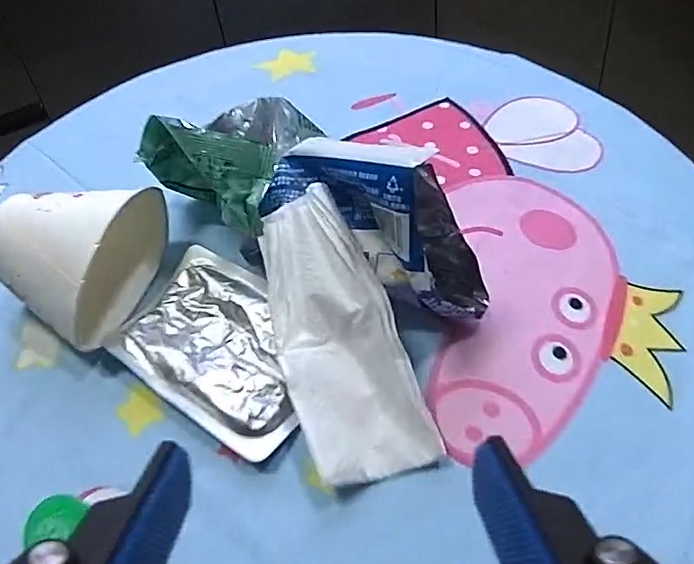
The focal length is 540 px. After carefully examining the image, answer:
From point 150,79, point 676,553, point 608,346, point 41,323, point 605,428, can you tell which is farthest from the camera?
point 150,79

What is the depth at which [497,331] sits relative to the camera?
21.8 cm

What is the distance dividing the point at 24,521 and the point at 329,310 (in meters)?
0.158

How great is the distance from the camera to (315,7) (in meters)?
0.745

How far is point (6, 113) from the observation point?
770 mm

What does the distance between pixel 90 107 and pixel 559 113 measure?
1.167 feet

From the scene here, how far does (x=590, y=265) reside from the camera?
0.772ft

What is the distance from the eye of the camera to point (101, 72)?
76.2cm

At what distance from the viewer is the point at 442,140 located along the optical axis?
30.4cm

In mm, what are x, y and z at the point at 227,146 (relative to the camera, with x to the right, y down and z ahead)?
(-50, -57, 215)

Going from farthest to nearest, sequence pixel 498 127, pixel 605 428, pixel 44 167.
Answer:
pixel 44 167
pixel 498 127
pixel 605 428

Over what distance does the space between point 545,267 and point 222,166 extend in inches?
5.95

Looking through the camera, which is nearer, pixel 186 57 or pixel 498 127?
pixel 498 127

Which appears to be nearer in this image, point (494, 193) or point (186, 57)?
point (494, 193)

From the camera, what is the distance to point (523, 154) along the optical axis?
0.290m

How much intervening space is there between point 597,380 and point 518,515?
13.2cm

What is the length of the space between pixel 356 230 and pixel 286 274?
3.2cm

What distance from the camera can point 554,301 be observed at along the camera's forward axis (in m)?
0.224

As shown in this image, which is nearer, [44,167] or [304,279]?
[304,279]

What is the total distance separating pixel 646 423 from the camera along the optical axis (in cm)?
18.2

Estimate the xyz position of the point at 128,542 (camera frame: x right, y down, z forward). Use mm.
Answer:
(-36, 43, 76)

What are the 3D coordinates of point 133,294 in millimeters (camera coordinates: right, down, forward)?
(-101, 5, 238)

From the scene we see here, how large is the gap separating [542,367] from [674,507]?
3.12 inches
